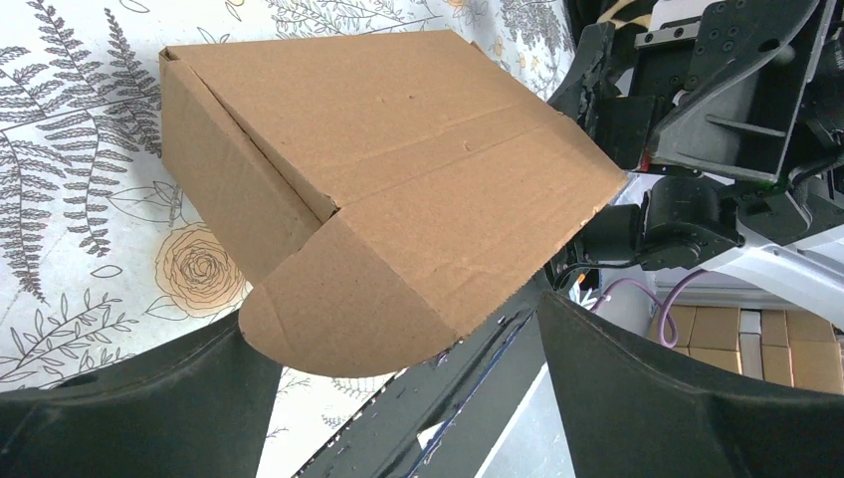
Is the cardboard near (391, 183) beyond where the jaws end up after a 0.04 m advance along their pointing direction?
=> no
